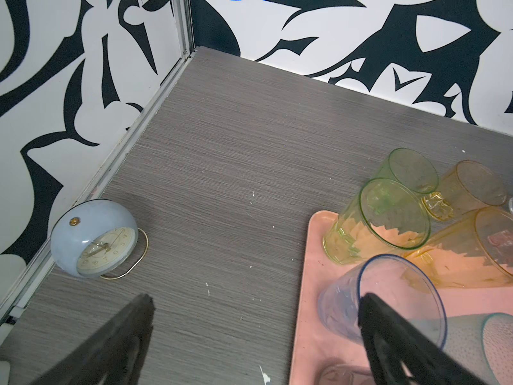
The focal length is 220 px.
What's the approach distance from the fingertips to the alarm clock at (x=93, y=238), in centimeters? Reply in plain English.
Measured along the approach axis, the fingertips are short of the alarm clock at (x=93, y=238) by 13.4 cm.

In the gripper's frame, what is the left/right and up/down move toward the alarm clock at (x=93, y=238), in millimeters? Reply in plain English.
To line the gripper up with the alarm clock at (x=93, y=238) in its own frame, it should move 179 mm to the left and 72 mm down.

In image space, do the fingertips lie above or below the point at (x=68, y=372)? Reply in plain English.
The fingertips appear above the point at (x=68, y=372) in the picture.

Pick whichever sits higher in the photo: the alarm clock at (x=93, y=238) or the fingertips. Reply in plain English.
The alarm clock at (x=93, y=238) is higher in the photo.

